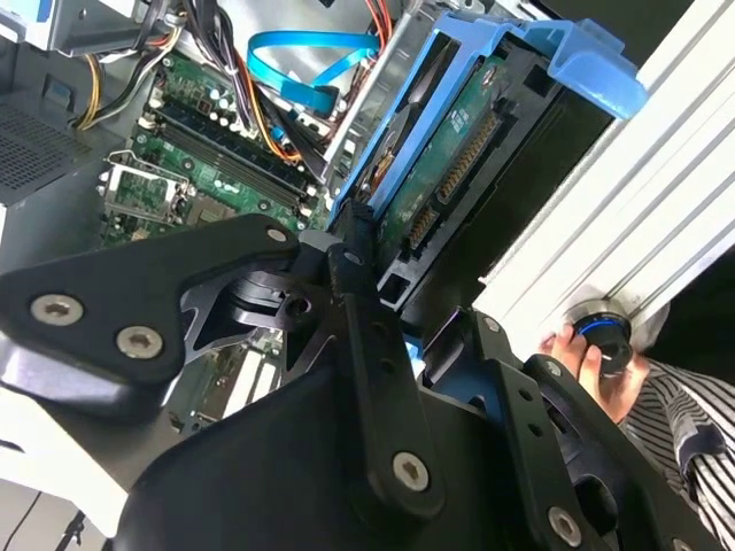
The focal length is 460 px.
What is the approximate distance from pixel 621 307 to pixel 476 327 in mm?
432

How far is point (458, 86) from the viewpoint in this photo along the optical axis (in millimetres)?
137

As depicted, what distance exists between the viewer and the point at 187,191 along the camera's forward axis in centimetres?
41.5

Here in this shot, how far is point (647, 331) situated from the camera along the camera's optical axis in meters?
0.51

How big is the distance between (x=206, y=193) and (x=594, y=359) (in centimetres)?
40.5

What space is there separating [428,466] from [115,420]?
0.04 m

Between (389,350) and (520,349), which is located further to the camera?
(520,349)

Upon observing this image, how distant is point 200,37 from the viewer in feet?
0.97

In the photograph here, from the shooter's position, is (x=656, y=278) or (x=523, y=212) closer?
(x=523, y=212)

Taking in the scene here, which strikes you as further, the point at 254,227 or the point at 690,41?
the point at 690,41

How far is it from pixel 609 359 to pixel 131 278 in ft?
1.57

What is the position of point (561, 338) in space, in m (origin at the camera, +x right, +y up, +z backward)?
(0.207, -0.068, -0.479)

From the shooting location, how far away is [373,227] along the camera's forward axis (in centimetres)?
15.5

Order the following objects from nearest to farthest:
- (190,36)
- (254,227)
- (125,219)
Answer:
(254,227)
(190,36)
(125,219)

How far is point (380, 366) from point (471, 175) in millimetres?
63

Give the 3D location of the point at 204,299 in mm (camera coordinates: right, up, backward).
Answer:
(-32, -5, -91)

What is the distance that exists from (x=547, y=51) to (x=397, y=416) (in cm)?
9.5

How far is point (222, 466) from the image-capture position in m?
0.06

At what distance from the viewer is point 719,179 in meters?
0.41

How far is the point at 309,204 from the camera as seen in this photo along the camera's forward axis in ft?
1.32

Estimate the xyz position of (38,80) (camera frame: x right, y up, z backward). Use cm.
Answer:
(-27.6, 16.3, -38.1)

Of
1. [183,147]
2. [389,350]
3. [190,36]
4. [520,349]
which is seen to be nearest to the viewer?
[389,350]

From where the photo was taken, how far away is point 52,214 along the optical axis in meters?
0.34
